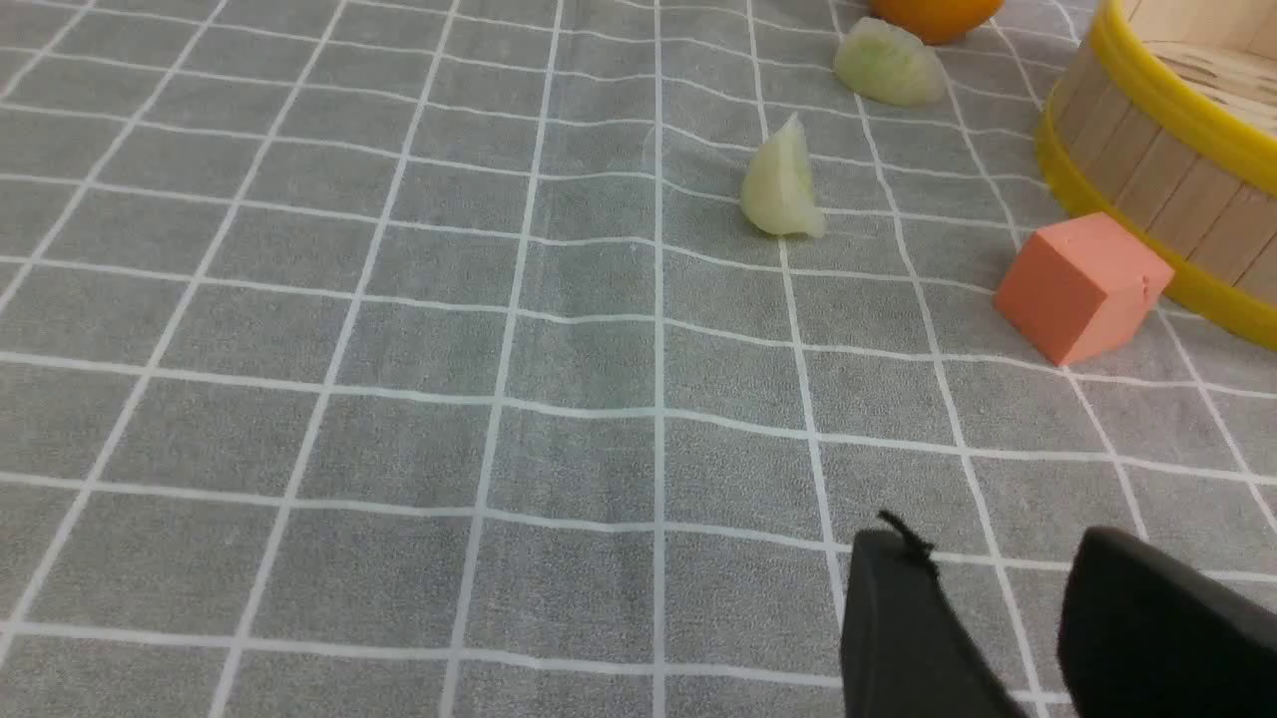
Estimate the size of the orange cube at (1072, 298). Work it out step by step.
True span ~ 4.9 cm
Opposite edges: (1034, 344), (1127, 232)
Span in pixels = sqrt((1127 - 1034)**2 + (344 - 232)**2) = 146 px
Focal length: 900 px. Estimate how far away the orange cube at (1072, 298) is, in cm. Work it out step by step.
Distance from the camera = focal length * true span / span in pixels = 900 * 4.9 / 146 = 30.2 cm
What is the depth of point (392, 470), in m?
0.24
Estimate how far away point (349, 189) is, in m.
0.32
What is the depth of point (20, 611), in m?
0.20
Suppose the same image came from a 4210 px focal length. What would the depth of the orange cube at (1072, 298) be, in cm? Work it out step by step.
Distance from the camera = focal length * true span / span in pixels = 4210 * 4.9 / 146 = 141.3 cm
